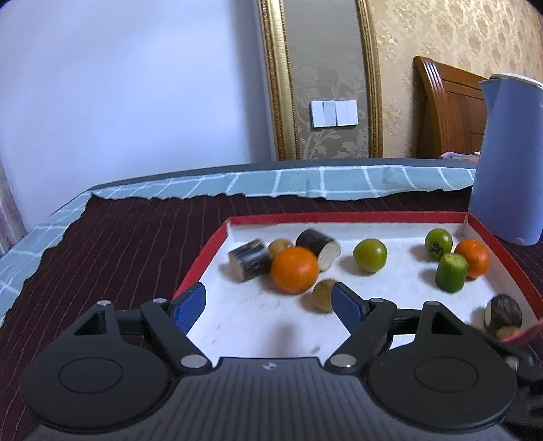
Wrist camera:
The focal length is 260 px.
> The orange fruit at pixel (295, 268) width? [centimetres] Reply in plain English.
The orange fruit at pixel (295, 268) has a width of 4.3 centimetres.
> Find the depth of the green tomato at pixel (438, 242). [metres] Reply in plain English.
In camera coordinates, the green tomato at pixel (438, 242) has a depth of 0.226 metres.
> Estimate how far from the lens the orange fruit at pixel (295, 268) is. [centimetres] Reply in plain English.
In camera coordinates, the orange fruit at pixel (295, 268) has a depth of 21.9 centimetres.
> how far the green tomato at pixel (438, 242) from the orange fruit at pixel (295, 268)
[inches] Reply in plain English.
distance from the green tomato at pixel (438, 242) to the orange fruit at pixel (295, 268) is roughly 6.2 inches
